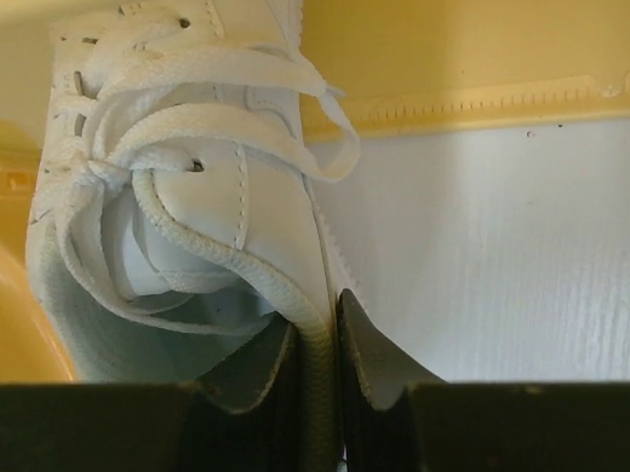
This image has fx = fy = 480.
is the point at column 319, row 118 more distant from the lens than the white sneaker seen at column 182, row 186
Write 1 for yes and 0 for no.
1
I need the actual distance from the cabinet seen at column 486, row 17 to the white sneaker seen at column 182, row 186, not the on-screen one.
16.0 centimetres
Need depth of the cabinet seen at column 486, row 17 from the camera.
19.4 centimetres
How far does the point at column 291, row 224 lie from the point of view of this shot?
10.9 centimetres
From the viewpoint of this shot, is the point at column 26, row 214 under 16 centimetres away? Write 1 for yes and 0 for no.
0
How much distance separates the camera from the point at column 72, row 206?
10.0 centimetres
